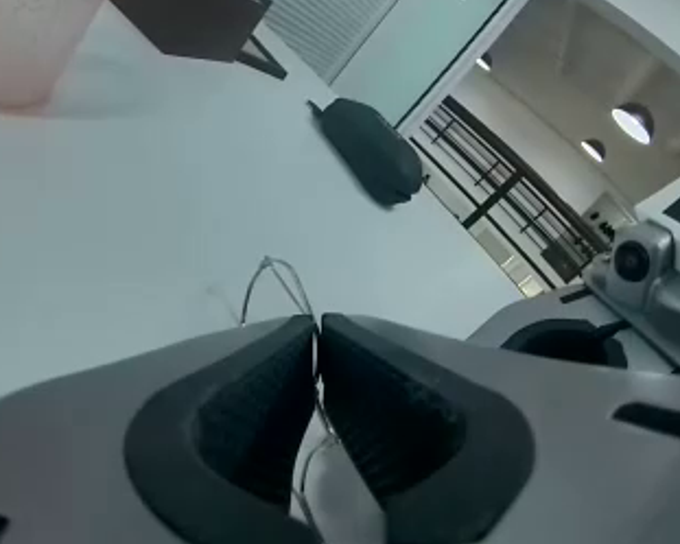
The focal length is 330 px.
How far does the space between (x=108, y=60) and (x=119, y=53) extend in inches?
0.86

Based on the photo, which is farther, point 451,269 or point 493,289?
point 493,289

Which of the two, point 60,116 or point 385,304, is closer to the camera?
point 60,116

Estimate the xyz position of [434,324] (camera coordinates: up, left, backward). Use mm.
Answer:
(-45, -77, -283)

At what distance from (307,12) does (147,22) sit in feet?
2.603

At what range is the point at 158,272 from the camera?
0.138 meters

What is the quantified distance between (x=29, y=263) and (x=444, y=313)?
11.77 inches

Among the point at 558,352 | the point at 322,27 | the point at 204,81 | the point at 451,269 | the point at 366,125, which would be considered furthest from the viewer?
the point at 322,27

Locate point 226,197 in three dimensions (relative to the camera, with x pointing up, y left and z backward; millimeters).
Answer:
(44, 72, -197)

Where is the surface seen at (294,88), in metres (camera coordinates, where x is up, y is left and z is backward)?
(0.274, 0.068, -0.440)

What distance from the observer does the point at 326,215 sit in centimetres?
27.2

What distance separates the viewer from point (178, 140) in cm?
19.3

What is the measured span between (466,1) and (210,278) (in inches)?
77.60

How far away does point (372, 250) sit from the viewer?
0.289 metres

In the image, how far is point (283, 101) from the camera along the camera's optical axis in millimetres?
370

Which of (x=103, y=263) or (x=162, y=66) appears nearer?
(x=103, y=263)

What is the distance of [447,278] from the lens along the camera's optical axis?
1.188 ft

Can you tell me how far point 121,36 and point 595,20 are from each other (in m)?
4.482

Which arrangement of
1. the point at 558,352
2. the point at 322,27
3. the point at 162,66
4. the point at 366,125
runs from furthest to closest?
the point at 322,27 > the point at 366,125 > the point at 162,66 > the point at 558,352

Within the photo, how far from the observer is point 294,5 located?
29.15 inches

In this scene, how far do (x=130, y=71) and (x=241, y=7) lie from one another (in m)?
0.154

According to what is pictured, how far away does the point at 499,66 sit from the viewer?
11.748ft

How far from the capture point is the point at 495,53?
11.522ft
